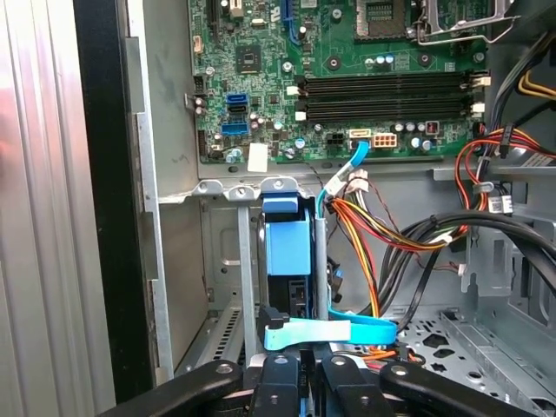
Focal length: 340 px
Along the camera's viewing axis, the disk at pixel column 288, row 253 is 6.6 inches out.
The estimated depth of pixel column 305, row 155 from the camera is 11.9 inches.
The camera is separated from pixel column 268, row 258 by 6.7 inches.
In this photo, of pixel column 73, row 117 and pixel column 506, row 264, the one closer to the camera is pixel column 506, row 264.
